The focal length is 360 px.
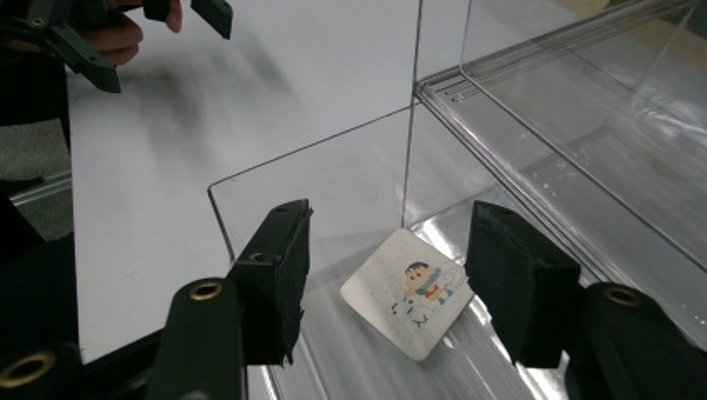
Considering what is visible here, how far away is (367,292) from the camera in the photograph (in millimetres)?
207

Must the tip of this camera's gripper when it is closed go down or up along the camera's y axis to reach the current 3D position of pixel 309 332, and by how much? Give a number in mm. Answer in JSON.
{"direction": "down", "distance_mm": 68}

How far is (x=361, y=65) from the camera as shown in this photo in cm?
35.5

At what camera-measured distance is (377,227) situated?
0.785ft

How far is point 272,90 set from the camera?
0.338m

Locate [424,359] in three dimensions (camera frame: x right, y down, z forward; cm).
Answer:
(3.7, 8.3, 18.9)

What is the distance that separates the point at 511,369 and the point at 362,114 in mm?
218

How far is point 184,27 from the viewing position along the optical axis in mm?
414

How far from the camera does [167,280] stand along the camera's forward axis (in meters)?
0.226

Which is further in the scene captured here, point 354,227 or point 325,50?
point 325,50

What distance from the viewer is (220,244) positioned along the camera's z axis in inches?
9.48

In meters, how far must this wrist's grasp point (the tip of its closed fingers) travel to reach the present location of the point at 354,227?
0.131

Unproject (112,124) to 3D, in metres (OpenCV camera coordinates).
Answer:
(-0.213, -0.067, 0.319)

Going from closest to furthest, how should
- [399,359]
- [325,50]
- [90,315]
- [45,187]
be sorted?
1. [399,359]
2. [90,315]
3. [325,50]
4. [45,187]

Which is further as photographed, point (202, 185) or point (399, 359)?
point (202, 185)

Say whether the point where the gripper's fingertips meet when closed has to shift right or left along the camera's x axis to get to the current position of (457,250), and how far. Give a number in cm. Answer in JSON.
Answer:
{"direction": "right", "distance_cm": 5.5}

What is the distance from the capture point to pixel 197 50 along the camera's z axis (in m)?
0.384

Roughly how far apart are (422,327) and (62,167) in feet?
5.025

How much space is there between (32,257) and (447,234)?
37.5cm

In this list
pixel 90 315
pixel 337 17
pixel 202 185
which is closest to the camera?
pixel 90 315

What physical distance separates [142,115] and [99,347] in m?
0.204

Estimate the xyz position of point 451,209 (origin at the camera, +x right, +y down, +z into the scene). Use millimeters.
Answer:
(65, 6, 241)

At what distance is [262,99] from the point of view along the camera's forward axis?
0.331m

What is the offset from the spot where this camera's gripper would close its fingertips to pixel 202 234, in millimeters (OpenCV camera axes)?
(-111, 17, 134)

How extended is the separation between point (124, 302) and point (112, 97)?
22.0cm

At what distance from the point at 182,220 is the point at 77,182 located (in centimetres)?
10.1

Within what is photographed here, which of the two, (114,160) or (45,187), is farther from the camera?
(45,187)
